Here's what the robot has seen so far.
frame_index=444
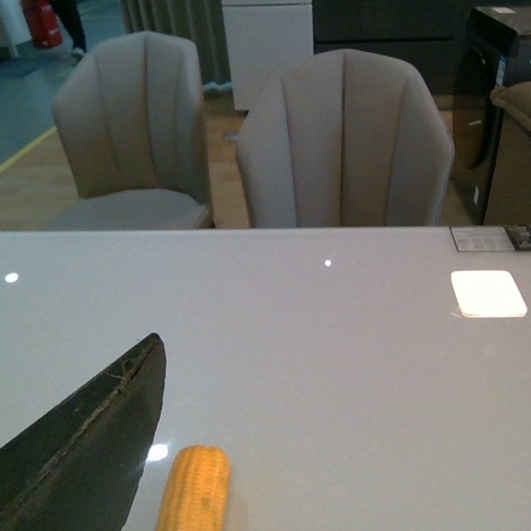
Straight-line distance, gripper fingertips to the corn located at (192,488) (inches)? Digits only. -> 13.7
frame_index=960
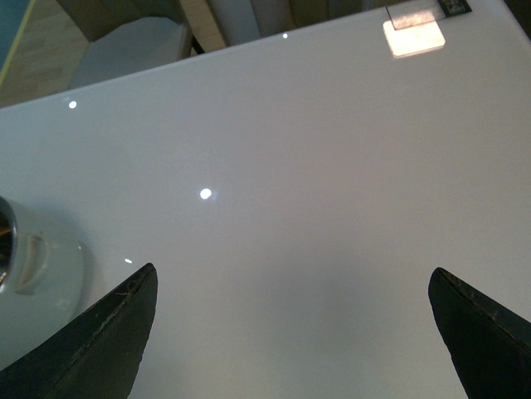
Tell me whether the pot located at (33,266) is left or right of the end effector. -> left
